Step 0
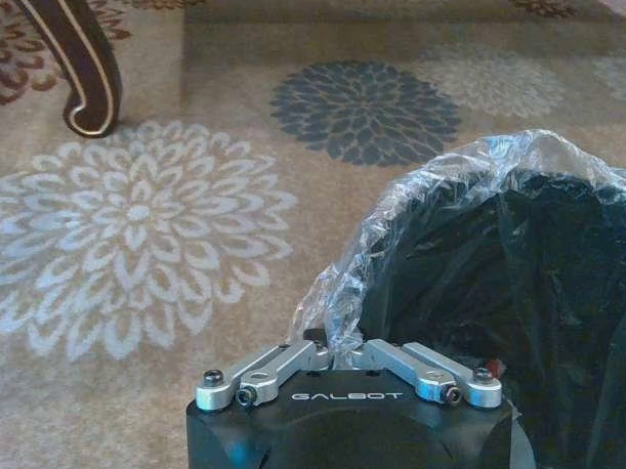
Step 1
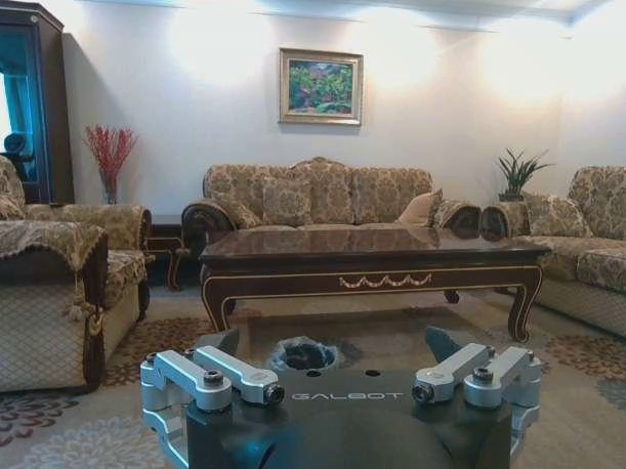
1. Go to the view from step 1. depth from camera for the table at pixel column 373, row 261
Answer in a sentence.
I'd say 188.4cm.
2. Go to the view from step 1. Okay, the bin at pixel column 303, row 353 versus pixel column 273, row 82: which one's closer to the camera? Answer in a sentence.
I'd say the bin at pixel column 303, row 353.
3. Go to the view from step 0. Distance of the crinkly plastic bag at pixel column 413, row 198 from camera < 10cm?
No
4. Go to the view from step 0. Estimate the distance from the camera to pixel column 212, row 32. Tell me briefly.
98.2cm.
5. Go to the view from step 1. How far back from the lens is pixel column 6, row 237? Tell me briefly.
Roughly 130.7cm from the viewpoint.
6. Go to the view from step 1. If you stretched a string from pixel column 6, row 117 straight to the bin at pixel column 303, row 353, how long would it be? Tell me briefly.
roughly 317.1cm
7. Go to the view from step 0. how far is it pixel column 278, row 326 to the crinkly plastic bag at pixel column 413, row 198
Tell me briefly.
Looks like 33.1cm.
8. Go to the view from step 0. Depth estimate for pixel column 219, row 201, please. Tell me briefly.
Roughly 61.7cm from the viewpoint.
